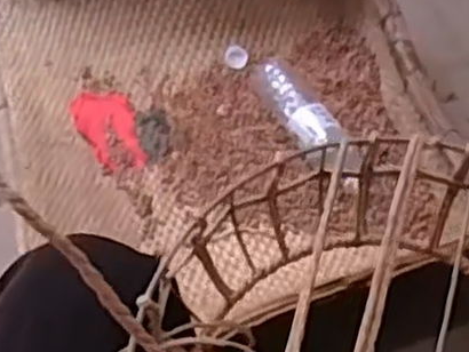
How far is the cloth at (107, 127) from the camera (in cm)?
115.1
